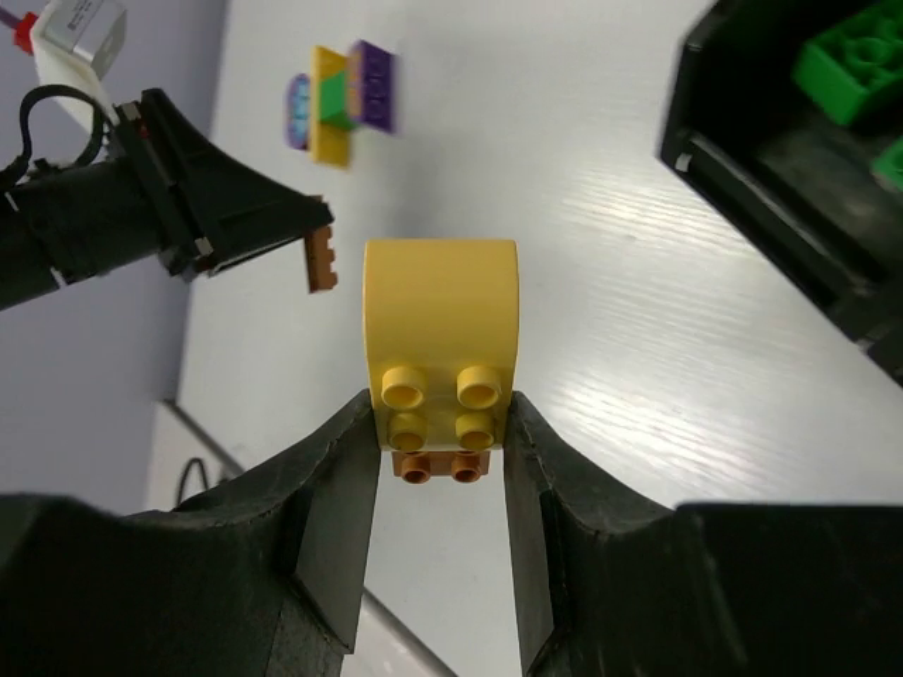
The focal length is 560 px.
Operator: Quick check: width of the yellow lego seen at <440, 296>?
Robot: From the image, the width of the yellow lego seen at <440, 296> is estimated at 3.2cm.
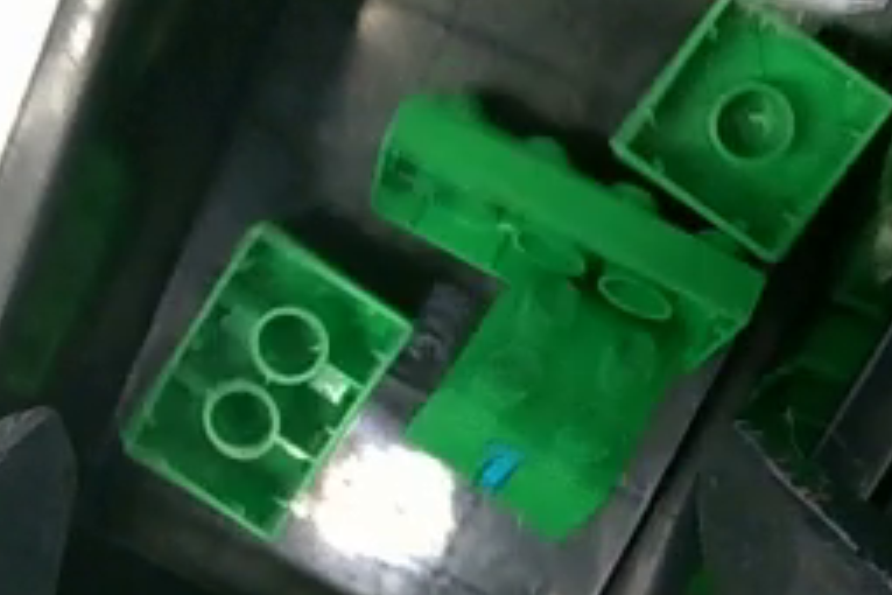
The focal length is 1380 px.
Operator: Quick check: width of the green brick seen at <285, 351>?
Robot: From the image, the width of the green brick seen at <285, 351> is estimated at 3.0cm.
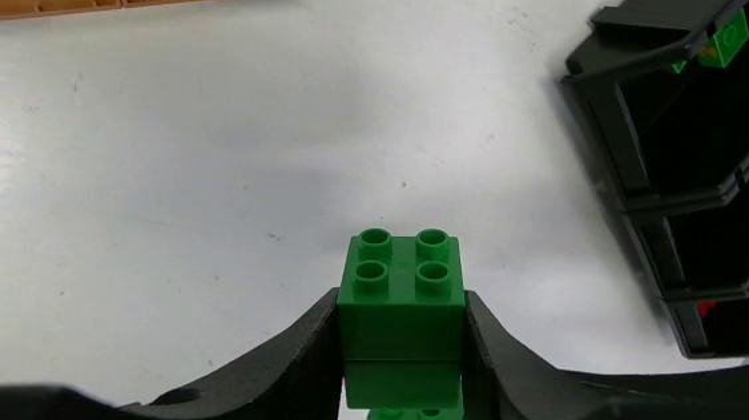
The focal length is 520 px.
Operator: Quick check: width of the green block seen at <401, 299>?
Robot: From the image, the width of the green block seen at <401, 299> is estimated at 3.1cm.
